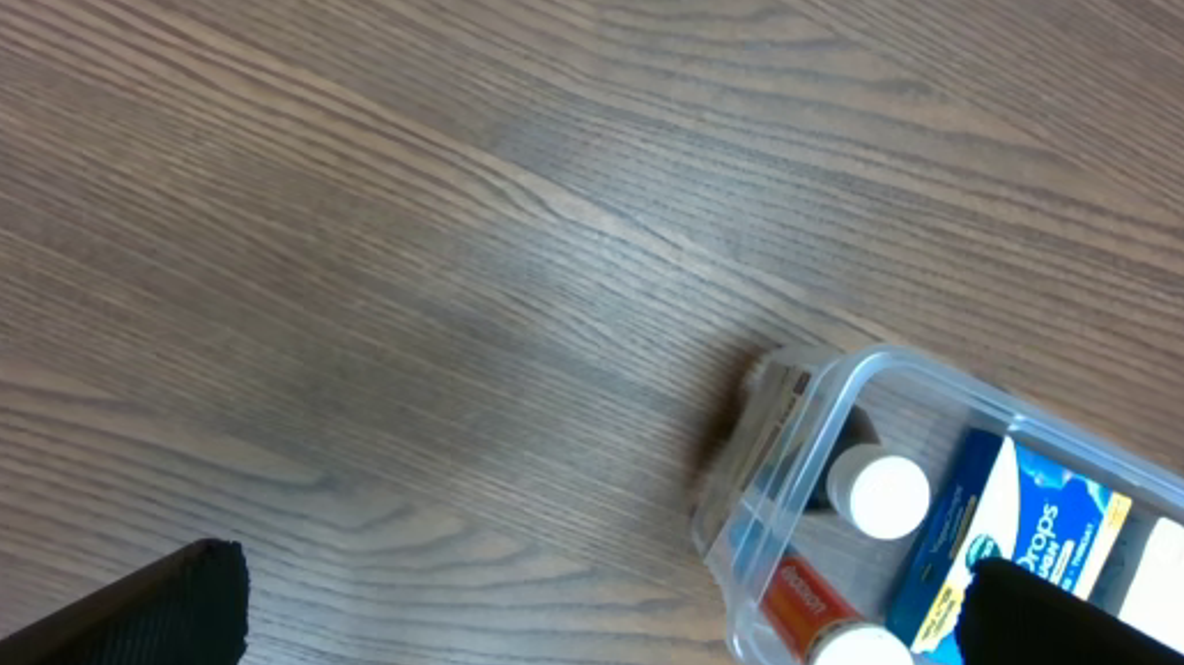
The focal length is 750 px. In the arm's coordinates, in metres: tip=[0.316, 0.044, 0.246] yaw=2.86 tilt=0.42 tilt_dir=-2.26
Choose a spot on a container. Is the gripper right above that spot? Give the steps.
Container: pixel (831, 544)
Going straight down, the gripper lands at: (501, 355)
Offset right in the image ≈ 0.167 m
Offset up in the image ≈ -0.098 m
Image right, in the arm's axes = (cos(yaw), sin(yaw)) = (cos(2.86), sin(2.86)) = (-0.961, 0.278)
Image up, in the arm's axes = (-sin(yaw), cos(yaw)) = (-0.278, -0.961)
Move = offset right × image right + offset up × image up = 0.167 × (-0.961, 0.278) + (-0.098) × (-0.278, -0.961) = (-0.133, 0.141) m
New position = tip + move = (0.316, 0.044) + (-0.133, 0.141) = (0.183, 0.185) m
Length of the move = √((-0.133)² + 0.141²) = 0.194 m
Lined up (within 0.02 m)? 0.194 ≥ 0.02, so no
